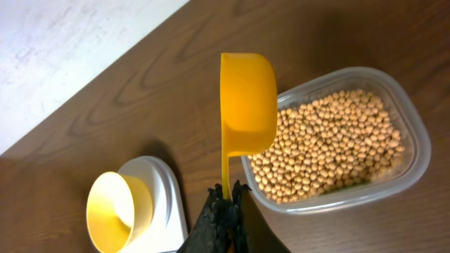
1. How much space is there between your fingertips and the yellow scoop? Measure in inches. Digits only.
2.3
